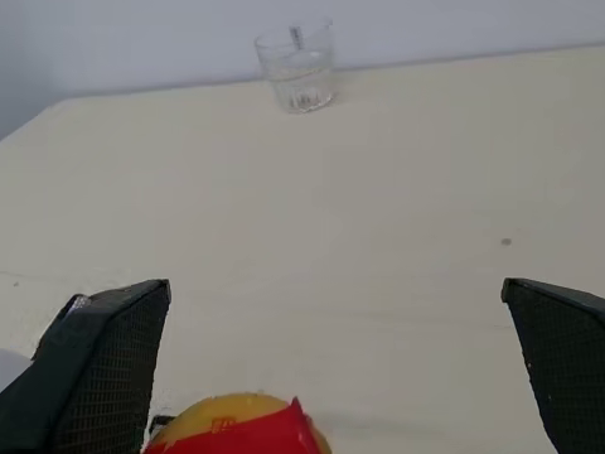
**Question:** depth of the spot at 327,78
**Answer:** About 53.7 centimeters

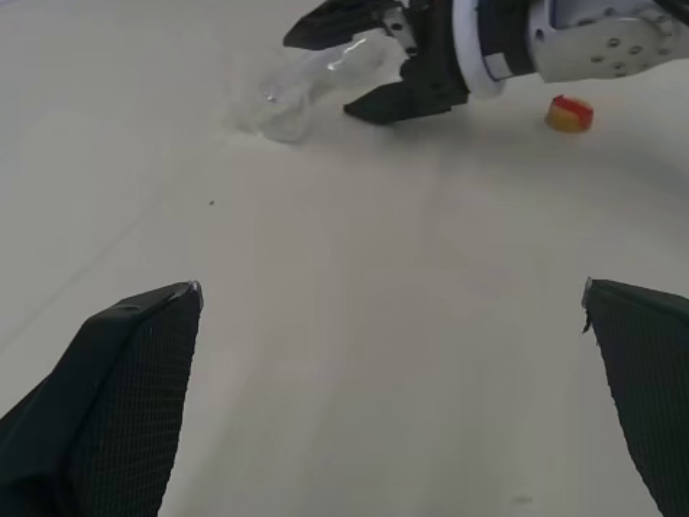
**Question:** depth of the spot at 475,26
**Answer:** About 29.8 centimeters

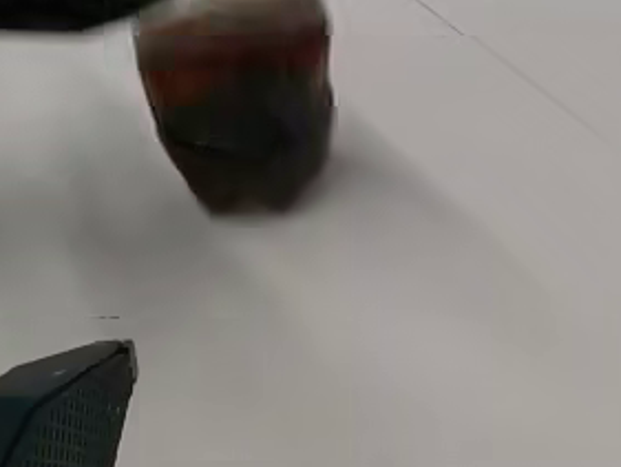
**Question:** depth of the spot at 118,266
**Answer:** About 32.2 centimeters

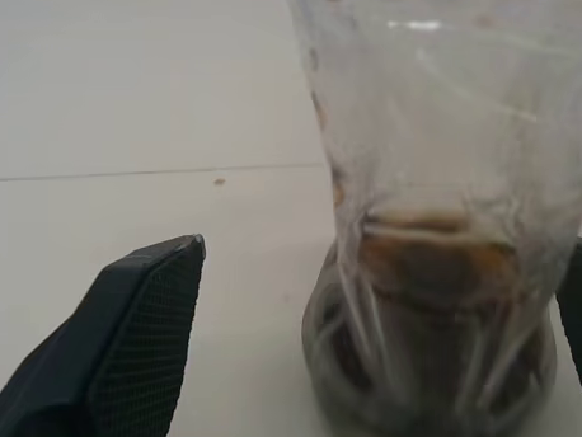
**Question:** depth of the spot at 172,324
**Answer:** About 8.4 centimeters

